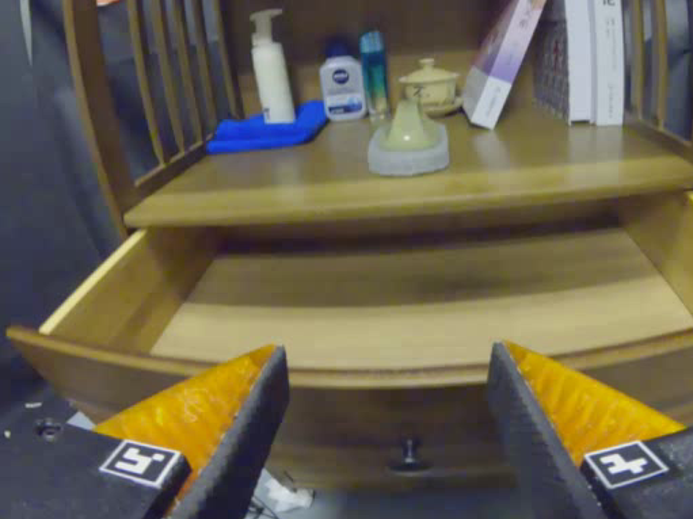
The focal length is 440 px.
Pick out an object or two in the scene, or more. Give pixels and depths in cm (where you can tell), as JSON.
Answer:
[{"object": "small dark knob", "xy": [406, 457]}, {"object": "white pump bottle", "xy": [269, 67], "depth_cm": 53.5}, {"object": "blue cloth", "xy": [267, 132], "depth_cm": 52.7}, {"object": "small white bottle", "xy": [341, 87], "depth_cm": 57.4}, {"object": "countertop", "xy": [544, 168], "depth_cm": 34.5}, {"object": "drawer", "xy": [421, 301], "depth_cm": 39.8}]

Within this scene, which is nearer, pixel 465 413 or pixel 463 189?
pixel 465 413

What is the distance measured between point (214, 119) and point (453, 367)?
52.7 cm

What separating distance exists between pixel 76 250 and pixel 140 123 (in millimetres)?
499

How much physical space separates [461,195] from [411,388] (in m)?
0.19

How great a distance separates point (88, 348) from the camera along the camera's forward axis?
230 mm

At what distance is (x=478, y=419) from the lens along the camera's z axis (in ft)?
0.66

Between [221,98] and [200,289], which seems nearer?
[200,289]

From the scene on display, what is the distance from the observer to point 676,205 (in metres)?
0.31

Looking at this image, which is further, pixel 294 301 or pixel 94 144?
pixel 294 301

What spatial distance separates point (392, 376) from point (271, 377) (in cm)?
7.4

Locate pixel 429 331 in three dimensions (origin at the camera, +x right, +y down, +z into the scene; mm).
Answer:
(67, 71, 360)

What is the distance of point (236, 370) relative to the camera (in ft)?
0.44

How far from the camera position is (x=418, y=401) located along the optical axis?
193mm

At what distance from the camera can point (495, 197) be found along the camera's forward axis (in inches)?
12.37

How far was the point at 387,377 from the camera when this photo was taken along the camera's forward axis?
19.2 cm

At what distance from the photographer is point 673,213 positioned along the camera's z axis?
0.31 m

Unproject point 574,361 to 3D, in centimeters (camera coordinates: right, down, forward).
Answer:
(10.0, 5.8, 17.5)
